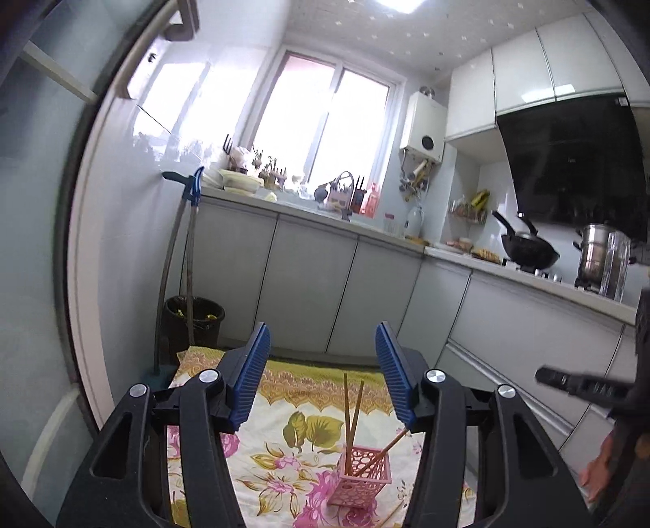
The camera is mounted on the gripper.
Estimate the distance from the camera to the flowered cloth located at 284,410. Reply in plain English.
19.2 in from the camera.
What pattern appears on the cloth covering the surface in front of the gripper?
The cloth has a floral pattern with pink flowers and green leaves.
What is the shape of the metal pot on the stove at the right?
The metal pot is cylindrical.
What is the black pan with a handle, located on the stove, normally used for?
Cooking food
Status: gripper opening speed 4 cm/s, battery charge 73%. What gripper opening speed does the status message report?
The reported gripper opening speed is 4 cm/s.
